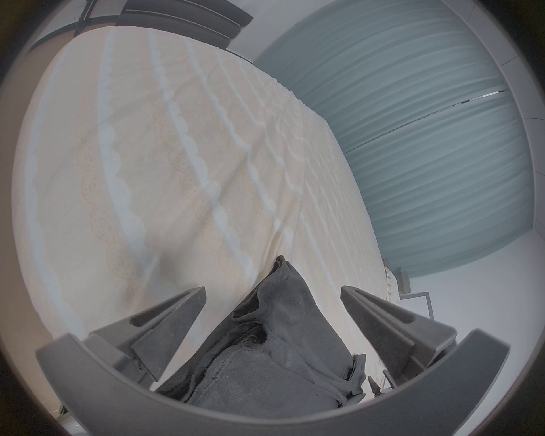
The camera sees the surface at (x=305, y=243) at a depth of 10 inches.
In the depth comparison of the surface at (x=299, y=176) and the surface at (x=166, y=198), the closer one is the surface at (x=166, y=198).
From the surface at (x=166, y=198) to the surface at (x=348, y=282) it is 17 inches.
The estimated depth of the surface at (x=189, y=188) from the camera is 5 inches.
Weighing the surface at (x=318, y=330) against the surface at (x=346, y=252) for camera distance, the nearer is the surface at (x=318, y=330).
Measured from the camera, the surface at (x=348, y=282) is 14 inches away.
